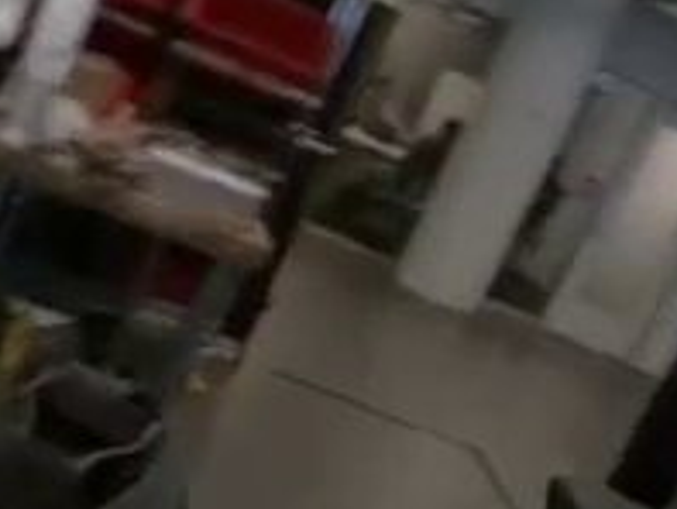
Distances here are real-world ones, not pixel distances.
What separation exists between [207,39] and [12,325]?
160.1cm

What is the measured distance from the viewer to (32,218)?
287.8 centimetres

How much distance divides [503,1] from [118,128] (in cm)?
328.9

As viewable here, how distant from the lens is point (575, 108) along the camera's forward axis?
5.945 m

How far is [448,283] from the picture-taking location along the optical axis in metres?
6.075

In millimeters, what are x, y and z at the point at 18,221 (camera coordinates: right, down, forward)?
(-812, -81, 2797)

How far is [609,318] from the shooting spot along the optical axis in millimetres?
6168

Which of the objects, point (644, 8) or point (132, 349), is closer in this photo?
point (132, 349)

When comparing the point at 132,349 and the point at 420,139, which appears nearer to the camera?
the point at 132,349

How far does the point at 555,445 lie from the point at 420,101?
189.6 centimetres

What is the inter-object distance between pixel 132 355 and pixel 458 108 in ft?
9.491

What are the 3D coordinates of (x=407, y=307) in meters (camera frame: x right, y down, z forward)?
(0.374, 0.304, 6.242)

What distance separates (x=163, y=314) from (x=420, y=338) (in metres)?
2.943

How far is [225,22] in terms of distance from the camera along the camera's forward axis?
165.36 inches

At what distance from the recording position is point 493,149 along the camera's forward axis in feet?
19.523

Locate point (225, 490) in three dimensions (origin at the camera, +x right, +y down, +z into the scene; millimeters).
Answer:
(-385, 793, 3687)

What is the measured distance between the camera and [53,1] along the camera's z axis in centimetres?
248.3

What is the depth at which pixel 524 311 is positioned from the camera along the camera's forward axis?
6135 millimetres

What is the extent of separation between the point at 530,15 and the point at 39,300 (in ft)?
11.392

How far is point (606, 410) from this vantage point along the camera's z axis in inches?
242.97
